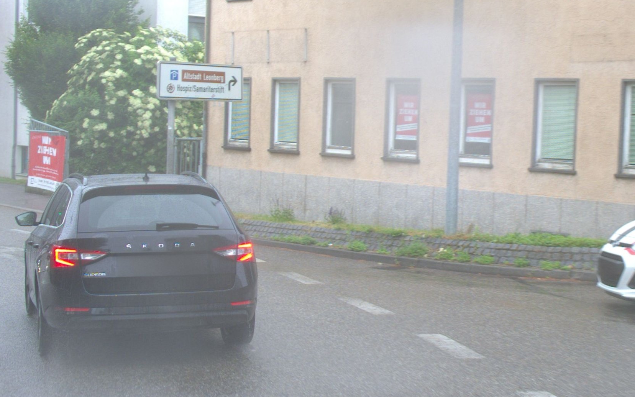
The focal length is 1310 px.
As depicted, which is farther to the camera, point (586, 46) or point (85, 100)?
point (85, 100)

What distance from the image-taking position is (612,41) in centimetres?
2078

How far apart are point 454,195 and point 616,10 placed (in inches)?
184

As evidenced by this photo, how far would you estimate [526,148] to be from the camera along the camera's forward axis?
22.2 meters

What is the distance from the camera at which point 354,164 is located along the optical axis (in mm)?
25630

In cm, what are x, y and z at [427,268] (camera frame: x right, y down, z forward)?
(154, 97, 1845)

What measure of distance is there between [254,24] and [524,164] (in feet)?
25.2

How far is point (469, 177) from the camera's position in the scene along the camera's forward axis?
19.5 metres

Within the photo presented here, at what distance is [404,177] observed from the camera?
2461 centimetres

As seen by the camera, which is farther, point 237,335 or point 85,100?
point 85,100

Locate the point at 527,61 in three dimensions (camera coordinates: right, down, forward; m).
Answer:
(3.55, -2.30, 22.18)

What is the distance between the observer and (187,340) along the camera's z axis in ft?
32.5

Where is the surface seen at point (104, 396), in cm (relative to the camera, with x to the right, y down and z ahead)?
(-153, 141, 943)

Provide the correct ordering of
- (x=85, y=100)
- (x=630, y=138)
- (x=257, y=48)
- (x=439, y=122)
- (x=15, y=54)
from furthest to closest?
(x=15, y=54)
(x=85, y=100)
(x=257, y=48)
(x=439, y=122)
(x=630, y=138)

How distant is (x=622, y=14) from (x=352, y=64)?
6.54m

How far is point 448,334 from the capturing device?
1210 cm

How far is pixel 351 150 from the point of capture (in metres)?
25.8

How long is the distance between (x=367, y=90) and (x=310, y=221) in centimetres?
694

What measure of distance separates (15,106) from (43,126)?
958cm

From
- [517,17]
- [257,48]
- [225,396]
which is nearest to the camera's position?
[225,396]

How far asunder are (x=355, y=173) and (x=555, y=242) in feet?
27.6

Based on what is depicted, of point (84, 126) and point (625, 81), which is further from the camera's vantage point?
point (84, 126)

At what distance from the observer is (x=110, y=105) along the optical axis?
125 feet
